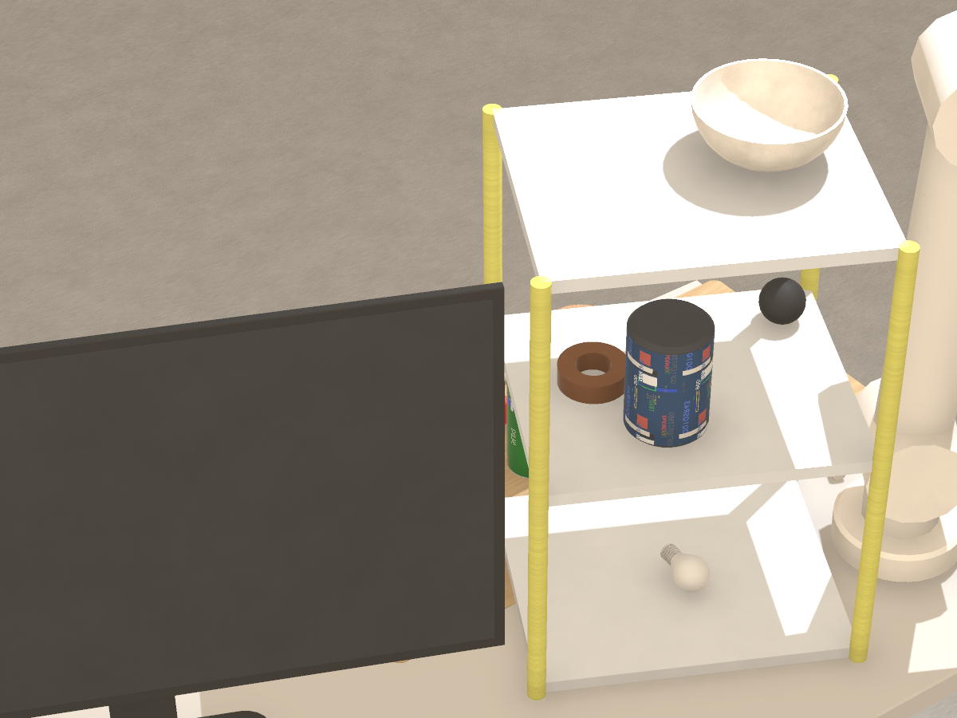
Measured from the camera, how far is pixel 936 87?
6.658ft

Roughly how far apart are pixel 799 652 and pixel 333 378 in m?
0.60

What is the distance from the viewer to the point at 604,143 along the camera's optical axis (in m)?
2.09

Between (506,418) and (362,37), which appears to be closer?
(506,418)

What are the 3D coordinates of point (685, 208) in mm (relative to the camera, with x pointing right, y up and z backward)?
(168, 122, -2015)

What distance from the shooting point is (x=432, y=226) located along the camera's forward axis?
3.89 meters

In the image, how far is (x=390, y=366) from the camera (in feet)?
6.17

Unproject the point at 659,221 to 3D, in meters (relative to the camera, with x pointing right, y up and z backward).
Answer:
(0.146, 0.111, -2.002)

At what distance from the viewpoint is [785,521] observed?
7.829 ft

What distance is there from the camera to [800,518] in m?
2.39

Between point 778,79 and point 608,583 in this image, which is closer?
point 778,79

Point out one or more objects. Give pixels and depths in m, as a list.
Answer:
- bowl [768,112]: 2.104 m

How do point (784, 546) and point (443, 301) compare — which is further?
point (784, 546)

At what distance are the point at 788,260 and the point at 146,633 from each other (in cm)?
59.4

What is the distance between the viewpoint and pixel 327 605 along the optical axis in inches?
79.65

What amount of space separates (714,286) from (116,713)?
922 mm

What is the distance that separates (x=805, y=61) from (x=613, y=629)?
2.17 m

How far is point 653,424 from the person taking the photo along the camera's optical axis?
211.0 centimetres
